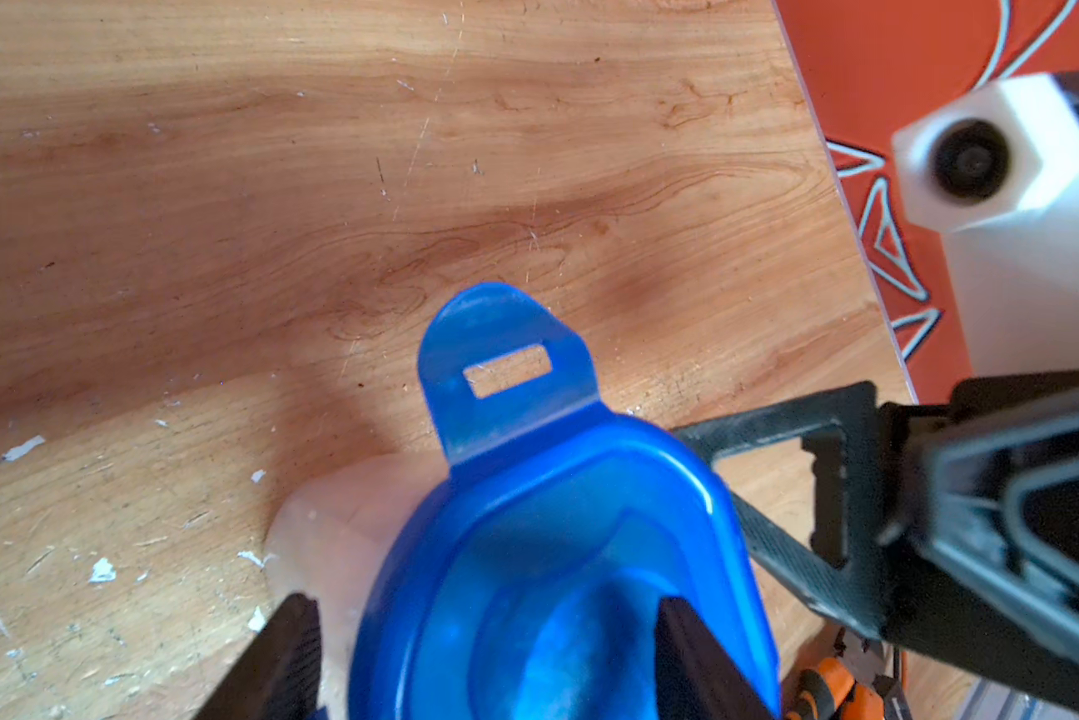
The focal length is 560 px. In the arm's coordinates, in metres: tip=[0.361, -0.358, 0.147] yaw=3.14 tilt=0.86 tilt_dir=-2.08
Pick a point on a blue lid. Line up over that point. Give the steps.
Blue lid: at (578, 521)
Where the gripper would land: (495, 626)
Error right in the image ≈ 0.009 m
Error up in the image ≈ 0.017 m
Image right, in the arm's axes = (cos(yaw), sin(yaw)) = (cos(3.14), sin(3.14)) = (-1.000, 0.002)
Image up, in the arm's axes = (-sin(yaw), cos(yaw)) = (-0.002, -1.000)
Move = error right * image right + error up * image up = 0.009 * (-1.000, 0.002) + 0.017 * (-0.002, -1.000) = (-0.009, -0.017) m
New position = tip + move = (0.361, -0.358) + (-0.009, -0.017) = (0.352, -0.375) m
Length of the move = sqrt((-0.009)^2 + (-0.017)^2) = 0.019 m
Lined up already (within 0.02 m)? 0.019 < 0.02, so yes
